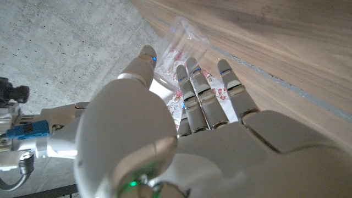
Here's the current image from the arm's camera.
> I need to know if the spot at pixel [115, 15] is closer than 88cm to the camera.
yep
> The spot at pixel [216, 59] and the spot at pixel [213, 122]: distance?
About 31.0cm.
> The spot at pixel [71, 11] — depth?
Its depth is about 54.4cm.
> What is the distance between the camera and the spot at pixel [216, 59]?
37.1cm or so.
